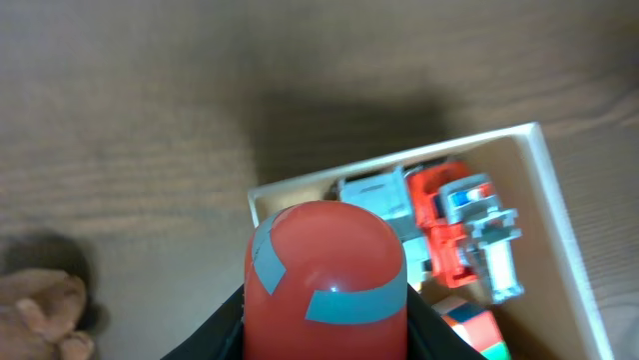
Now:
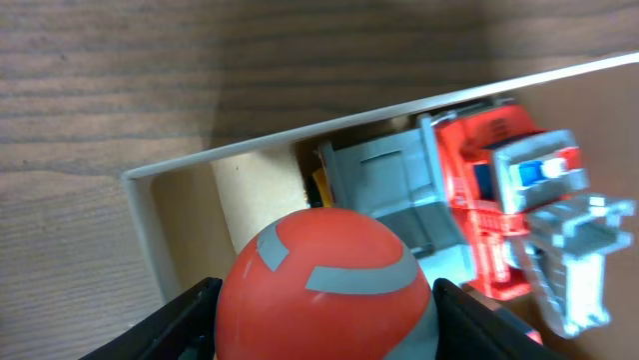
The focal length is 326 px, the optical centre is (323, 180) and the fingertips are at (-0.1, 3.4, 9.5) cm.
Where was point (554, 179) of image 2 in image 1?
[477, 201]
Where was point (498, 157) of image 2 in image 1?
[443, 189]
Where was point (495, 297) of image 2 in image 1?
[453, 285]
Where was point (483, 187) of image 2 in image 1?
[438, 210]
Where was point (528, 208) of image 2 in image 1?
[463, 219]
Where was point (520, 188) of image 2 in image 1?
[457, 207]
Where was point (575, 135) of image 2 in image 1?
[490, 176]
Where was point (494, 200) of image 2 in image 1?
[444, 217]
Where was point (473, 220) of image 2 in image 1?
[435, 233]
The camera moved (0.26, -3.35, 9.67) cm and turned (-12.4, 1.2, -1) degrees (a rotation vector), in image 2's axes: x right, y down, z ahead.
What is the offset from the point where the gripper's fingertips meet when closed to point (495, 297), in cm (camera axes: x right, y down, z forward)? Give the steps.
In image 1: (453, 285)
Lens distortion: small
Without the rotation = (453, 285) rotated by (12.4, -1.2, 1) degrees = (438, 213)
Shift in y = 213 - 297 = -84 px
Pixels from centre = 213 - 180 = 33 px
Depth = (focal length × move down - pixels from centre × move ahead) / shift = (326 × (-3.35) - 33 × 9.67) / (-84) = (-1092.1 - 319.11) / (-84) = -1411.21 / (-84) = 16.8 cm
Right of the camera ≈ 9.0 cm
Down from the camera ≈ 6.1 cm
Offset = (right, down, depth) - fingertips = (9.0, 6.1, 16.8) - (-0.1, 3.4, 9.5) = (9.1, 2.7, 7.3) cm
Between the fingers? no
